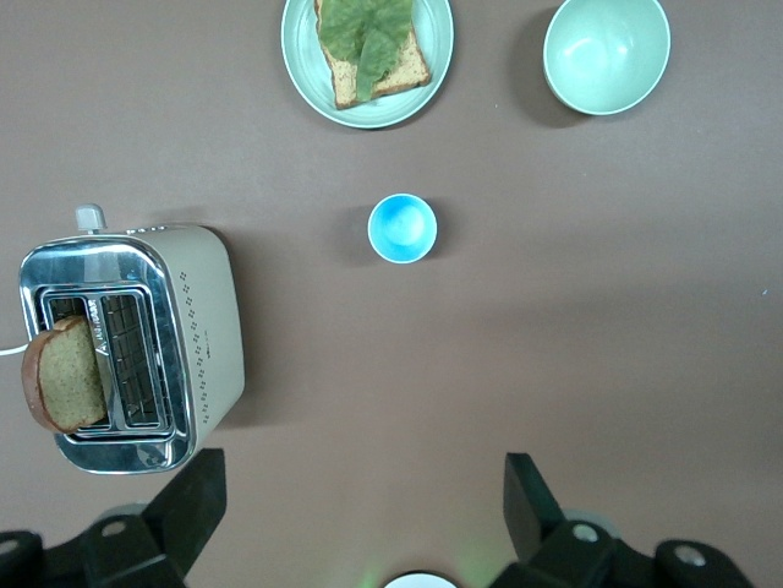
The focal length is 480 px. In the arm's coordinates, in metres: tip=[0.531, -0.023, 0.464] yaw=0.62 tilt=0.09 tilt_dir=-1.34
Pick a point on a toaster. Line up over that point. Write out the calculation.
Toaster: at (153, 293)
Spot straight below the gripper: (400, 285)
Gap right in the picture ≈ -0.231 m
Gap up in the picture ≈ 0.020 m
Picture right, in the arm's axes = (cos(yaw), sin(yaw)) = (cos(0.62), sin(0.62)) = (0.814, 0.581)
Picture up, in the arm's axes = (-sin(yaw), cos(yaw)) = (-0.581, 0.814)
Move = gap right · picture right + gap up · picture up = -0.231 · (0.814, 0.581) + 0.020 · (-0.581, 0.814) = (-0.200, -0.118) m
Goal = tip + move = (0.531, -0.023) + (-0.200, -0.118) = (0.331, -0.141) m
Distance to move = √((-0.200)² + (-0.118)²) = 0.232 m
Already lined up (within 0.02 m)? 0.232 ≥ 0.02, so no
